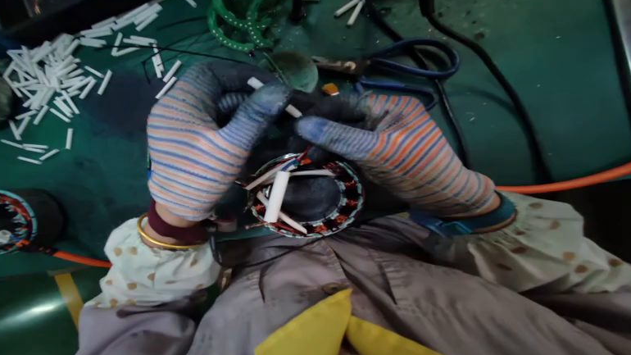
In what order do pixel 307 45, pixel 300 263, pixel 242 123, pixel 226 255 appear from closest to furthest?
pixel 242 123
pixel 300 263
pixel 307 45
pixel 226 255

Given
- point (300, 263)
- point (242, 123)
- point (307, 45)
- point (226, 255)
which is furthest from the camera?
point (226, 255)

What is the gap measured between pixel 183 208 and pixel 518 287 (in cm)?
30.0

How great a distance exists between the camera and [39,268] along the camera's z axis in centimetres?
32.4

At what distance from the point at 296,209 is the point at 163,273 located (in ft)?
0.574

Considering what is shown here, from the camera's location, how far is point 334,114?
0.651 feet

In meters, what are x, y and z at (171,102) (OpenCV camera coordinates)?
(-0.084, -0.058, 0.144)

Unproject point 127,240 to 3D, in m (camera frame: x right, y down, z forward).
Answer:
(-0.163, 0.072, 0.192)

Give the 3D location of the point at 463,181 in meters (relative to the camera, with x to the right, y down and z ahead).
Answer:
(0.100, 0.005, 0.210)

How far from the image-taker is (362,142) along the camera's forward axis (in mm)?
190

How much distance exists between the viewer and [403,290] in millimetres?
213

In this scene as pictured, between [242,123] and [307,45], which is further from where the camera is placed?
[307,45]

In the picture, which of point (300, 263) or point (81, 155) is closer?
point (300, 263)

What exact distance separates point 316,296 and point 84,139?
40.1 cm

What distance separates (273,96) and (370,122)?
3.16 inches

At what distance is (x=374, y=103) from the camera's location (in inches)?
7.86

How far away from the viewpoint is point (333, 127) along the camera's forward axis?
189 mm

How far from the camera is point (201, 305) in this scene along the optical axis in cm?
26.4

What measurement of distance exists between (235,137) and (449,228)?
0.197m

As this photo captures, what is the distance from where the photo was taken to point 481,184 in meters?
0.218

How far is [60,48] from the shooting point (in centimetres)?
30.1

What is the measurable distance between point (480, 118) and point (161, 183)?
12.78 inches
